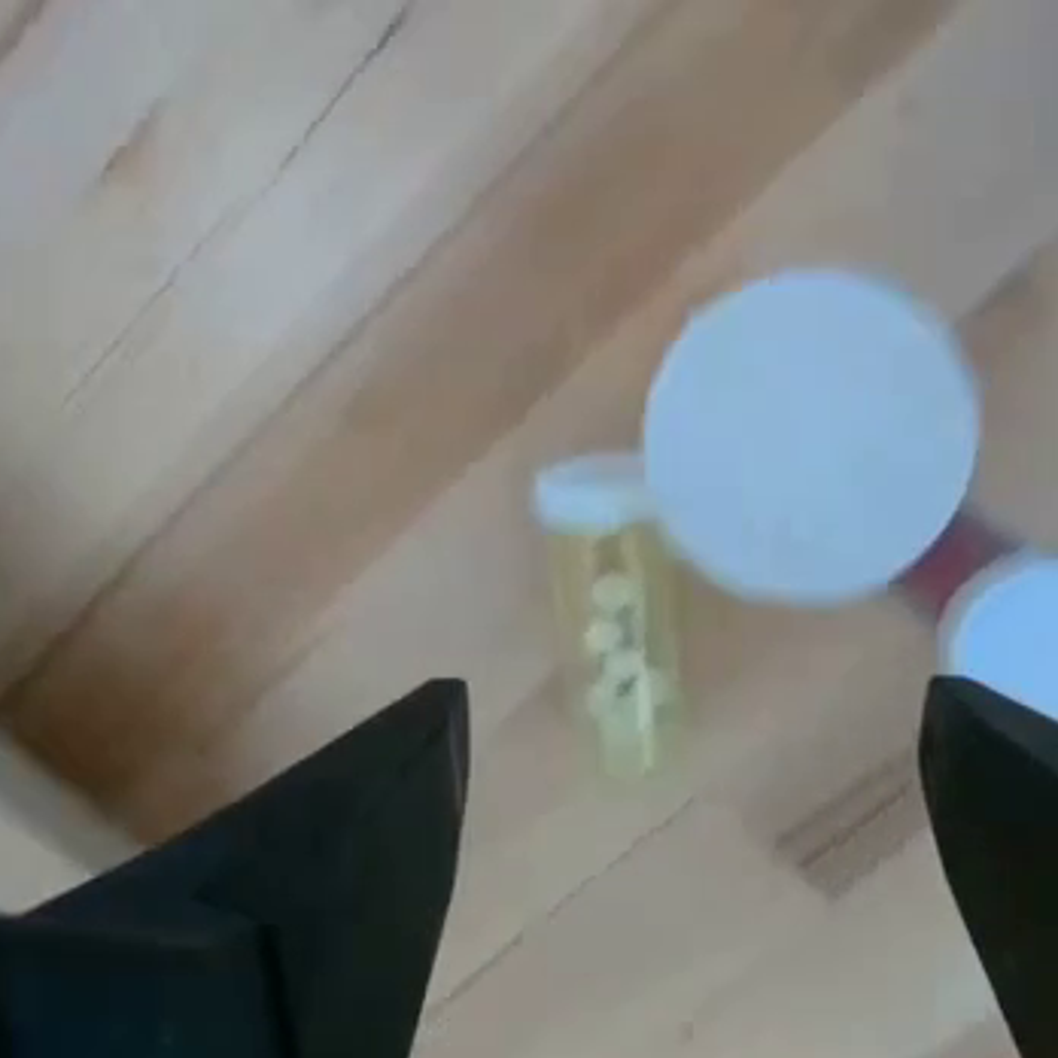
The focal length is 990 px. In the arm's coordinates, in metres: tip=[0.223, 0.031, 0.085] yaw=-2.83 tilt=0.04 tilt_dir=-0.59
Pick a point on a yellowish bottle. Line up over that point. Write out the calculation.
Yellowish bottle: at (609, 618)
Where the gripper would land: (676, 478)
Gap right in the picture ~ -0.014 m
Gap up in the picture ~ -0.030 m
Picture right, in the arm's axes = (cos(yaw), sin(yaw)) = (cos(-2.83), sin(-2.83)) = (-0.952, -0.307)
Picture up, in the arm's axes = (-sin(yaw), cos(yaw)) = (0.307, -0.952)
Move = gap right * picture right + gap up * picture up = -0.014 * (-0.952, -0.307) + (-0.030) * (0.307, -0.952) = (0.004, 0.033) m
Target = tip + move = (0.223, 0.031) + (0.004, 0.033) = (0.227, 0.064) m
Distance to move = sqrt(0.004**2 + 0.033**2) = 0.033 m
Lined up before the move (within 0.02 m)? 0.033 >= 0.02, so no
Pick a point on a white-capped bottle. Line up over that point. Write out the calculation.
White-capped bottle: at (813, 433)
Where the gripper would land: (676, 478)
Gap right in the picture ~ 0.015 m
Gap up in the picture ~ 0.025 m
Picture right, in the arm's axes = (cos(yaw), sin(yaw)) = (cos(-2.83), sin(-2.83)) = (-0.952, -0.307)
Picture up, in the arm's axes = (-sin(yaw), cos(yaw)) = (0.307, -0.952)
Move = gap right * picture right + gap up * picture up = 0.015 * (-0.952, -0.307) + 0.025 * (0.307, -0.952) = (-0.007, -0.028) m
Target = tip + move = (0.223, 0.031) + (-0.007, -0.028) = (0.216, 0.003) m
Distance to move = sqrt((-0.007)**2 + (-0.028)**2) = 0.029 m
Lined up before the move (within 0.02 m)? 0.029 >= 0.02, so no
